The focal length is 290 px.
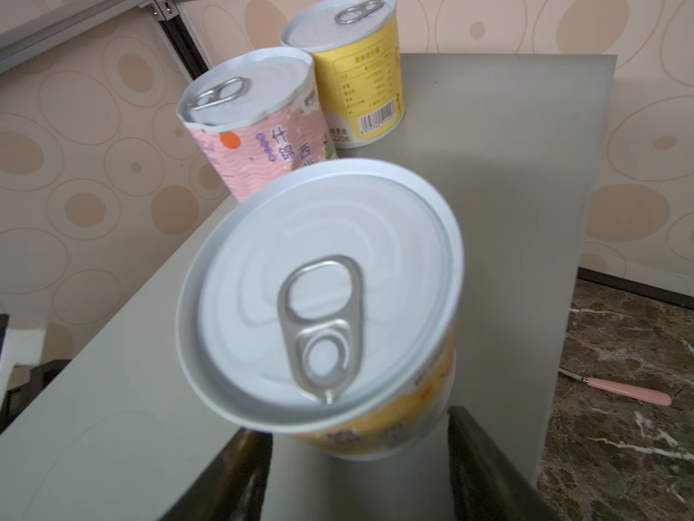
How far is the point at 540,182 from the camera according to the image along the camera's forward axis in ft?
0.495

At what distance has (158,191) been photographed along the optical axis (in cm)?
63.9

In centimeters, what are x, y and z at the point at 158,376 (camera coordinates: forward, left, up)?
(14.3, 8.9, -5.2)

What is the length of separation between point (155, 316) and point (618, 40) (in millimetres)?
465

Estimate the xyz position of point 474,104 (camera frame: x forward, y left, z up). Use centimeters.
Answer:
(20.2, -9.1, 10.3)

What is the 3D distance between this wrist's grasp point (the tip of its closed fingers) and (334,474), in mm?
23

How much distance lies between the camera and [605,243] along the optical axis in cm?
45.1

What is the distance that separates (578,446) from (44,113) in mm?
882

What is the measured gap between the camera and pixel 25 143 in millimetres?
465

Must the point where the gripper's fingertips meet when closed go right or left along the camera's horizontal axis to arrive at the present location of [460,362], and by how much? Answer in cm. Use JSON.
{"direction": "right", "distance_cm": 4.1}

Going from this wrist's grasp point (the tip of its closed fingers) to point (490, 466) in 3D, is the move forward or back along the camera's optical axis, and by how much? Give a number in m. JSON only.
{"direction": "back", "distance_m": 0.028}

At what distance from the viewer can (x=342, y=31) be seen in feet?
0.573

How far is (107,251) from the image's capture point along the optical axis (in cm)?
59.2

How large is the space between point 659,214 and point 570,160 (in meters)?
0.380

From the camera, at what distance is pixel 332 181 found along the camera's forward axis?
10.0 centimetres

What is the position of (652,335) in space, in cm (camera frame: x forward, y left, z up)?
(39.7, -43.5, -10.0)

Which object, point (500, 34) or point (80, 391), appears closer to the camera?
point (80, 391)

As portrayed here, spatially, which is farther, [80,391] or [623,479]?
[623,479]

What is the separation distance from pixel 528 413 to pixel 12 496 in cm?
20.9

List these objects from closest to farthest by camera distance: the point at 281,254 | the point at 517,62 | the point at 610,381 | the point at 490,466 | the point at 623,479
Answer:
the point at 490,466, the point at 281,254, the point at 517,62, the point at 623,479, the point at 610,381

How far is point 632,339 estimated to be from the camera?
15.78 inches

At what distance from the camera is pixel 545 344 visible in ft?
0.354

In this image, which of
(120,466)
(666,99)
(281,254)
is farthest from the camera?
(666,99)

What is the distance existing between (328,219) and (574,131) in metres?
0.168

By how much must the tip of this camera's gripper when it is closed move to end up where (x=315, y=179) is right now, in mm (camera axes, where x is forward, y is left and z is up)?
(8, 14, 76)

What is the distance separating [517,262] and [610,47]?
0.328 meters

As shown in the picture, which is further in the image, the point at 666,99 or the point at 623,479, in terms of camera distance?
the point at 623,479
